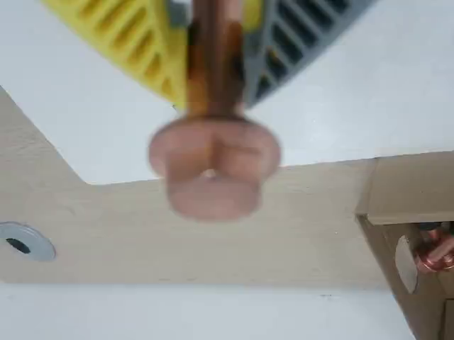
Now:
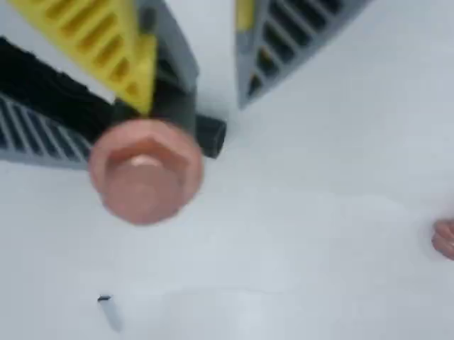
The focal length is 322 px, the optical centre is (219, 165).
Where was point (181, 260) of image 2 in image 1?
out of view
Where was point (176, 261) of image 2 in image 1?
out of view
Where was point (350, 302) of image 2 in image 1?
out of view
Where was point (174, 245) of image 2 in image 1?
out of view
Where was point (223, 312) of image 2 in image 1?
out of view
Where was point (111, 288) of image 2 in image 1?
out of view
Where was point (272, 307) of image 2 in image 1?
out of view
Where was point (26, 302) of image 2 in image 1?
out of view
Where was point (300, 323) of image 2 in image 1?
out of view
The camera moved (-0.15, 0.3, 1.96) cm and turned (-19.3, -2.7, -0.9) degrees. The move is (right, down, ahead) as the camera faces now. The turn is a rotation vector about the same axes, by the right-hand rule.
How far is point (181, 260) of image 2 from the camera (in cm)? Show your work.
In image 1: out of view, so can't triangulate
Depth ≈ 27.6 cm
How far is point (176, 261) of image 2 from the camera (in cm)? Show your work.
In image 1: out of view, so can't triangulate
Depth ≈ 27.5 cm
